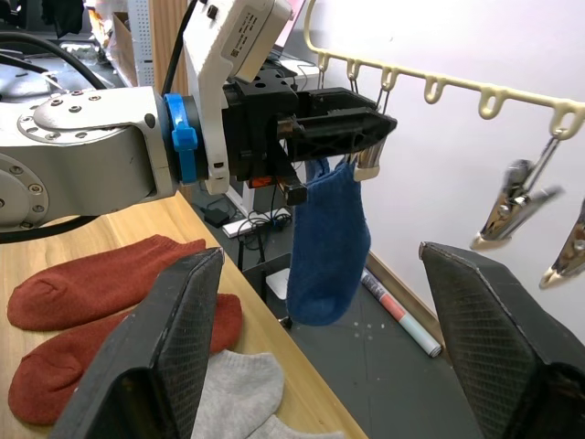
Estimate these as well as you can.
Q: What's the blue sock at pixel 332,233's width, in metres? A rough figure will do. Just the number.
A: 0.07
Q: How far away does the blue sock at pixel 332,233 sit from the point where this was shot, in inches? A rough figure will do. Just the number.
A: 13
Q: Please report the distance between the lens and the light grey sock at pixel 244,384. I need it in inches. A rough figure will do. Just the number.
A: 12
